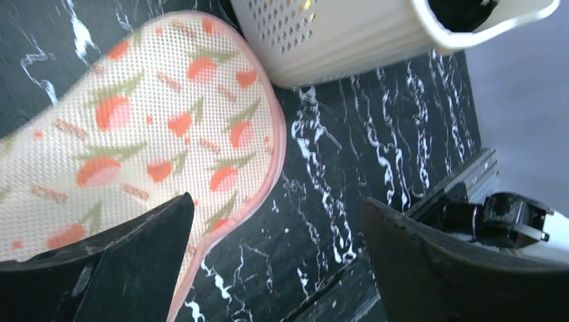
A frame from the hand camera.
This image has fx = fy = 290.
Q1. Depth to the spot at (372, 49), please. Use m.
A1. Along the camera's viewing axis, the spot at (372, 49) is 0.221 m out.

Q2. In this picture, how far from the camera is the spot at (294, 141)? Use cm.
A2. Looking through the camera, the spot at (294, 141) is about 35.8 cm away.

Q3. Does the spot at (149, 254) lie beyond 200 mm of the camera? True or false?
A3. false

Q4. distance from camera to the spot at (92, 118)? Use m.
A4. In this image, the depth of the spot at (92, 118) is roughly 0.206 m.

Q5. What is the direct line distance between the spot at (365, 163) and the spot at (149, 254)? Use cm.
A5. Measured in 3D, the distance from the spot at (365, 163) to the spot at (149, 254) is 38.1 cm.

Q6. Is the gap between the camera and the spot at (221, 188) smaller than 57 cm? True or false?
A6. true

